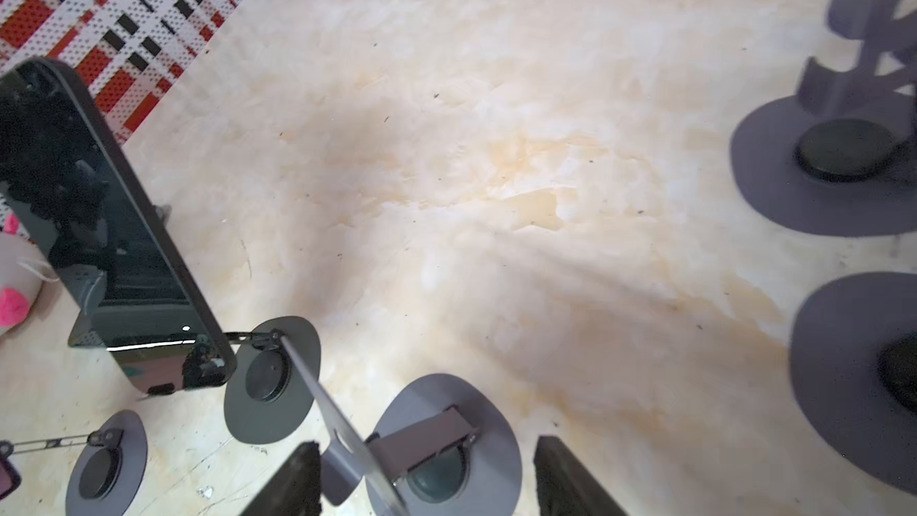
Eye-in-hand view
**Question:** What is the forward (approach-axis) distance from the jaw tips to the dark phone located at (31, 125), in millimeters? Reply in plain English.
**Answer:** Ignoring sideways offset, the dark phone located at (31, 125) is ahead of the fingertips along the gripper's axis by 94 millimeters.

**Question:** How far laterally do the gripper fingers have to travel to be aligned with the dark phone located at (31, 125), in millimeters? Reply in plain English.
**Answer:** With respect to the gripper tips, the lateral displacement of the dark phone located at (31, 125) is 162 millimeters to the left.

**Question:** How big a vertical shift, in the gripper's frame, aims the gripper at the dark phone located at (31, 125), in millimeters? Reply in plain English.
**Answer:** The vertical component of the dark phone located at (31, 125)'s offset from the gripper axis, in the wrist image, is 73 millimeters up.

